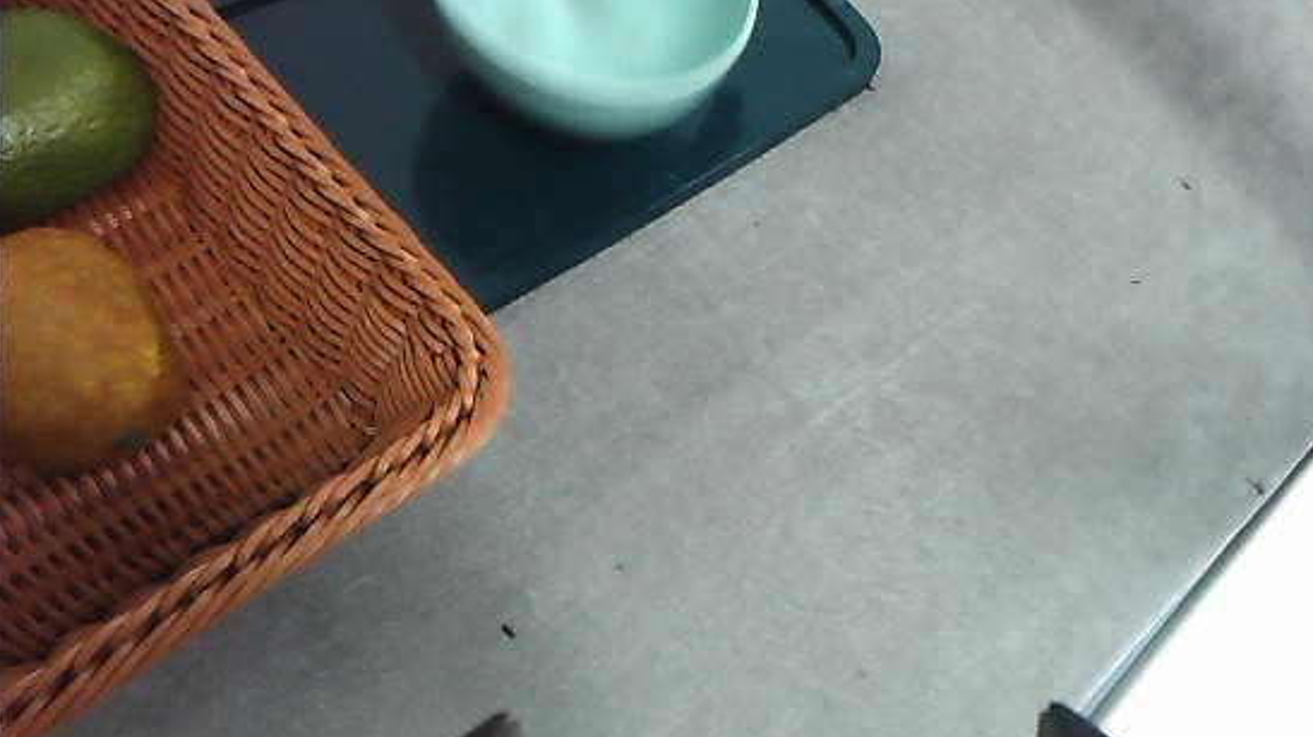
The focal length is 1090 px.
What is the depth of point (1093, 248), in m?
0.502
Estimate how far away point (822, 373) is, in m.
0.431
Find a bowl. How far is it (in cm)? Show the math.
Pixel: (591, 1)
Opposite edges: (445, 21), (754, 21)
Apparent span = 754 - 445 = 309 px
Actual span: about 11.5 cm
Distance from the camera = focal length * actual span / apparent span = 1090 * 11.5 / 309 = 40.6 cm
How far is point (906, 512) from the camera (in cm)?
41.6
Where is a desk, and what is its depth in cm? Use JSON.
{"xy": [790, 433], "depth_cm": 41.5}
